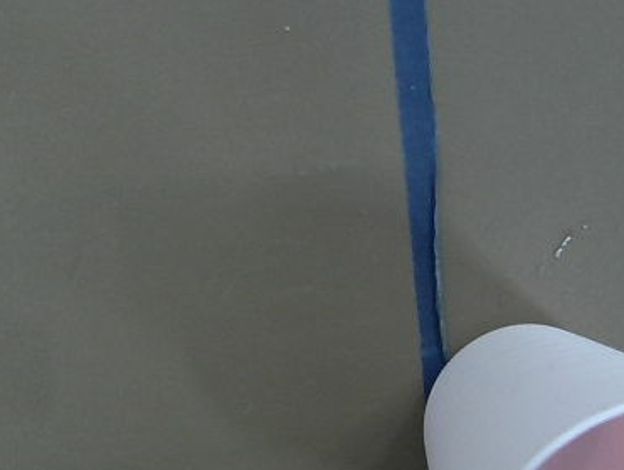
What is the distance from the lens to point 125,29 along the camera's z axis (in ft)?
0.67

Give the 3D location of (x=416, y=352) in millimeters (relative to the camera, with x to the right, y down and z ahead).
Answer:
(30, 34, 224)

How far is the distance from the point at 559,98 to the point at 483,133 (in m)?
0.02

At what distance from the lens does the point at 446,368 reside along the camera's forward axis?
222 millimetres

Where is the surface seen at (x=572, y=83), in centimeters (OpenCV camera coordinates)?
(7.3, -4.2, 21.4)

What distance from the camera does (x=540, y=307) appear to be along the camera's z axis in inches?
8.81

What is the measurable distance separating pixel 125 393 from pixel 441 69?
0.406 ft

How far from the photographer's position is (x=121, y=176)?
210 millimetres

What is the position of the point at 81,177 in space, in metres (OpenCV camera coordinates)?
(-0.060, -0.015, 0.210)

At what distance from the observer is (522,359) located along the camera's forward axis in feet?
0.64

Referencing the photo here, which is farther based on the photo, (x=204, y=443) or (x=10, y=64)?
(x=204, y=443)

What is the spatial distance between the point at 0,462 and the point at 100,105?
10.1 centimetres

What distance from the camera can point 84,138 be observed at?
0.21 meters

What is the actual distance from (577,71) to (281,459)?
138mm

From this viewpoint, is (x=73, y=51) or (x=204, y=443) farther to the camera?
(x=204, y=443)

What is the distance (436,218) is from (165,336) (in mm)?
81

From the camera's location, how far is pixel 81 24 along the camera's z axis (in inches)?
8.00

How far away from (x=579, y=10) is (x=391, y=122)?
0.200ft

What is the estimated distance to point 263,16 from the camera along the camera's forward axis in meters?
0.21

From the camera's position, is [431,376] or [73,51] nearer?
[73,51]

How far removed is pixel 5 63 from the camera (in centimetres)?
20.4
